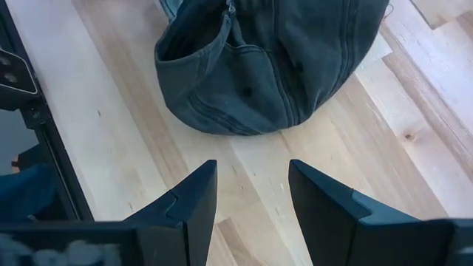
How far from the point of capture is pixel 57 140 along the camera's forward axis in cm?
22.6

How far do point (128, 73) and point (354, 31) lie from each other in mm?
203

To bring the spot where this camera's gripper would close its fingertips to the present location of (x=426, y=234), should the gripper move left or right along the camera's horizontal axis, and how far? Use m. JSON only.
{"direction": "right", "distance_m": 0.021}

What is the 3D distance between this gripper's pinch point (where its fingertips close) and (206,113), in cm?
10.4

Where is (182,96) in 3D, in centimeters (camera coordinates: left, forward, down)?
(4.3, 19.6, -3.0)

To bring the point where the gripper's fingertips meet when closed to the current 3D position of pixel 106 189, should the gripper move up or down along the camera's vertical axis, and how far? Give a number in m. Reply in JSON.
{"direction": "down", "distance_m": 0.033}

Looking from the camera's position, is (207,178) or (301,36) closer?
(207,178)

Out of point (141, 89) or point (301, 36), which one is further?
point (141, 89)

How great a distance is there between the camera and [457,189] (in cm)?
20.5

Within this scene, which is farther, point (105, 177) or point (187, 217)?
point (105, 177)

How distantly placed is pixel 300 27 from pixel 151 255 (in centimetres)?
19.8

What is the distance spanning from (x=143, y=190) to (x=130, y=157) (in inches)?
1.29

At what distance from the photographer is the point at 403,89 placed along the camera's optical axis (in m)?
0.220

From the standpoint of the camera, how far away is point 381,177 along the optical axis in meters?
0.210

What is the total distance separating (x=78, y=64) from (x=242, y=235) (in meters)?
0.230

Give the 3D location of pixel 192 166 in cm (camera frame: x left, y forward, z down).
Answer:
(3.8, 21.9, 3.0)

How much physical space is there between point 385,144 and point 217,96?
15.6 centimetres

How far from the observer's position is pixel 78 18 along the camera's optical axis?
0.806 ft

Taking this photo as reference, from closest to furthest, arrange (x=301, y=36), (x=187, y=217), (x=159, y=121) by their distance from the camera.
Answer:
(x=187, y=217), (x=301, y=36), (x=159, y=121)

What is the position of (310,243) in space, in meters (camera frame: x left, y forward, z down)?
(-0.027, 0.085, 0.039)

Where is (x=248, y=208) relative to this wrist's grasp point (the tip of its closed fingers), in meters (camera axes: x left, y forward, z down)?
(-0.001, 0.102, 0.048)

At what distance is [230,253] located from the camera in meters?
0.206

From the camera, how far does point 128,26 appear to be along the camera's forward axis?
0.242 m

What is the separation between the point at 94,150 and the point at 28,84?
0.084 meters

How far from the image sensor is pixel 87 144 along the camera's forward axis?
226 millimetres

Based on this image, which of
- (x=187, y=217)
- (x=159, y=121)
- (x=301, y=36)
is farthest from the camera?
(x=159, y=121)

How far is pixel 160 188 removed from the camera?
21.7cm
